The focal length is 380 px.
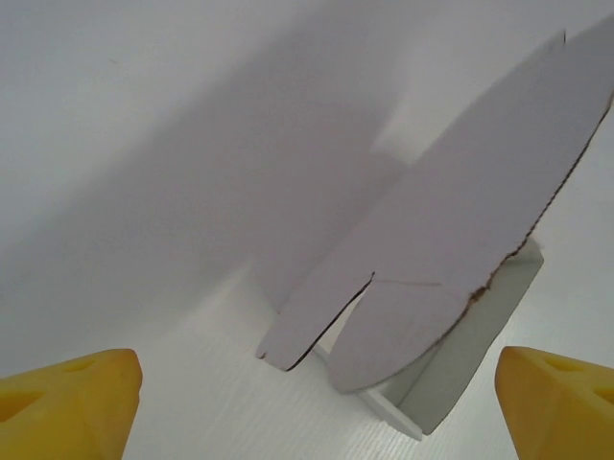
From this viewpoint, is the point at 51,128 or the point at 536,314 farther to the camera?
the point at 536,314

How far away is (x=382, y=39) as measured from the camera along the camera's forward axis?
314 millimetres

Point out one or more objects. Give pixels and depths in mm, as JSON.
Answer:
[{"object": "box wall", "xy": [460, 369], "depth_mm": 254}]

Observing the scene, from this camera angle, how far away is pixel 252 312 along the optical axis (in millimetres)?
232

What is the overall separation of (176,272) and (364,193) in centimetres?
14.0

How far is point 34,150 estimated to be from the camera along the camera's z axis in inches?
8.75

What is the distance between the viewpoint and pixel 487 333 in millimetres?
267

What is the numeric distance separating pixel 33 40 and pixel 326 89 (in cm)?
19.7

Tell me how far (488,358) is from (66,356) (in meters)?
0.269

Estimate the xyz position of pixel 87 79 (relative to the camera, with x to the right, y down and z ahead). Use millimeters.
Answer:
(-140, -98, 241)

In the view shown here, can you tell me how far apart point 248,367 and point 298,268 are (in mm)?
68

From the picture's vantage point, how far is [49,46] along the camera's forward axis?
0.240 meters

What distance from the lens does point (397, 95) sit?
304 millimetres

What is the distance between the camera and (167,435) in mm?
204

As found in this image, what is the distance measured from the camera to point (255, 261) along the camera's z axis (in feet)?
0.789

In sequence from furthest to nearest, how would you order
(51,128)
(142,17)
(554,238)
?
(554,238), (142,17), (51,128)

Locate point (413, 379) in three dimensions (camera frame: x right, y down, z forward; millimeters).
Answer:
(72, 99, 246)

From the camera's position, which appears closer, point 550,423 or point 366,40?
point 550,423
